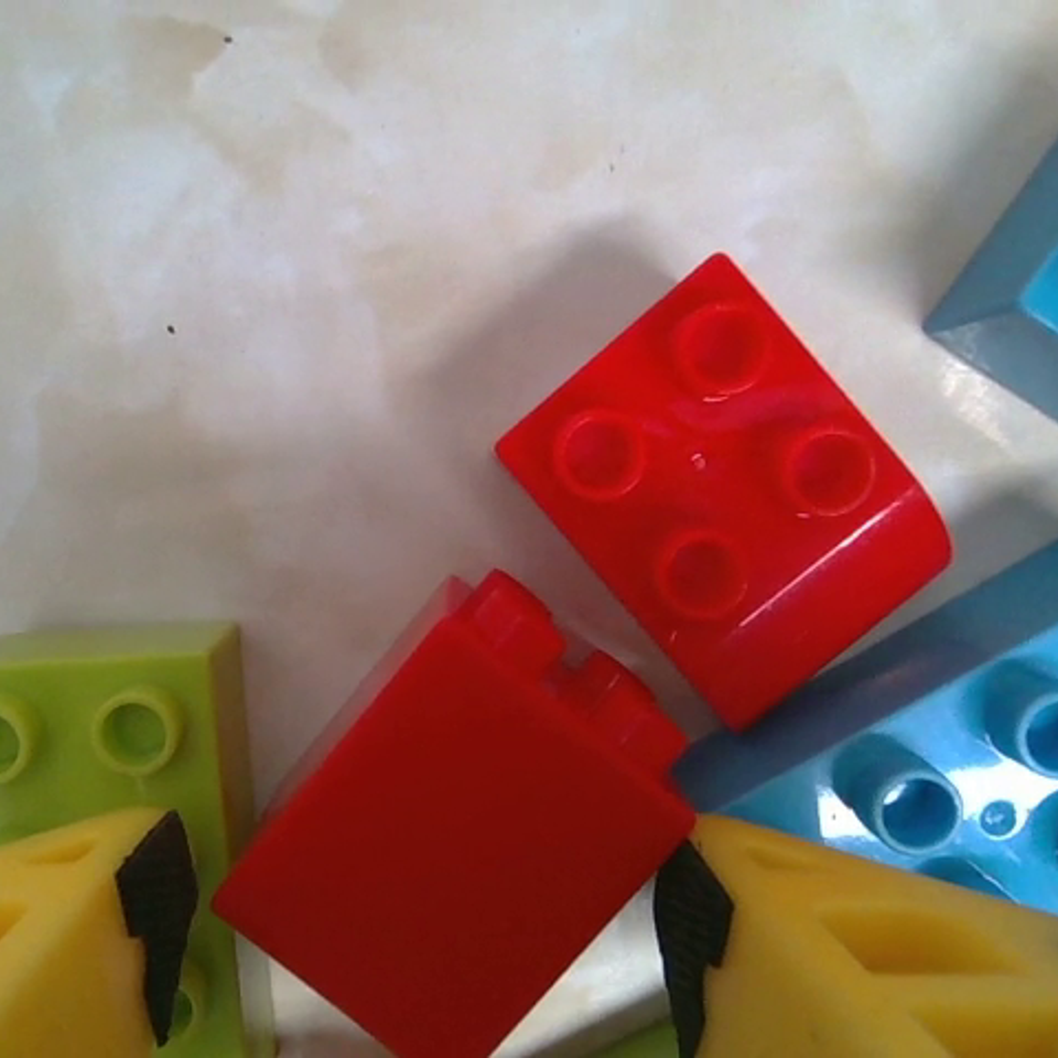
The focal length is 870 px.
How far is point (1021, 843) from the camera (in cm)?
9.2
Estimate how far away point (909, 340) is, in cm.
10.6
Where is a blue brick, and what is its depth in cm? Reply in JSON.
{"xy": [962, 754], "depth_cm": 9.2}
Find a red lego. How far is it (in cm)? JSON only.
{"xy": [702, 461], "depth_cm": 9.0}
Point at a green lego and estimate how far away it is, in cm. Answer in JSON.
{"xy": [73, 726], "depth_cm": 9.6}
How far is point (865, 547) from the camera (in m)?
0.092
